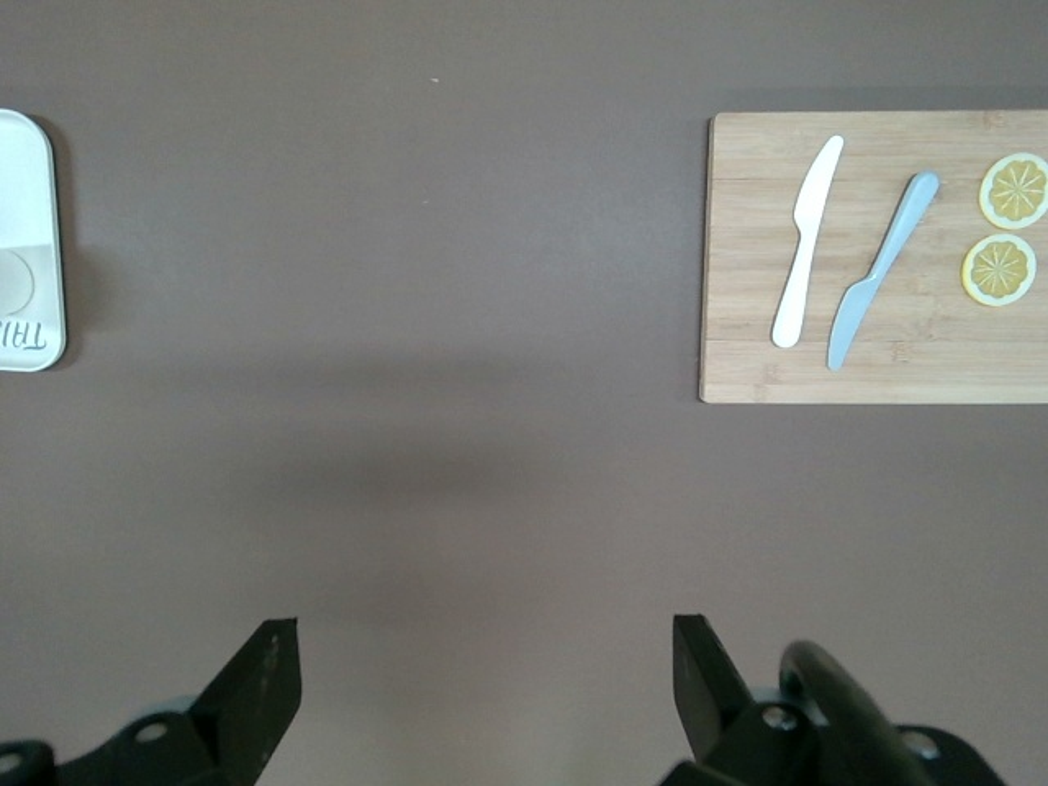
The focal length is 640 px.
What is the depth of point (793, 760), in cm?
9.4
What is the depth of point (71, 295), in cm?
55.7
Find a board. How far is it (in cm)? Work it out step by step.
Location: (929, 344)
Edge pixels: (873, 112), (873, 402)
Apparent size = 402 − 112 = 290 px
Real size ≈ 23.9 cm
Depth = focal length × real size / apparent size = 640 × 23.9 / 290 = 52.7 cm
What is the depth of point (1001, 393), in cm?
54.5
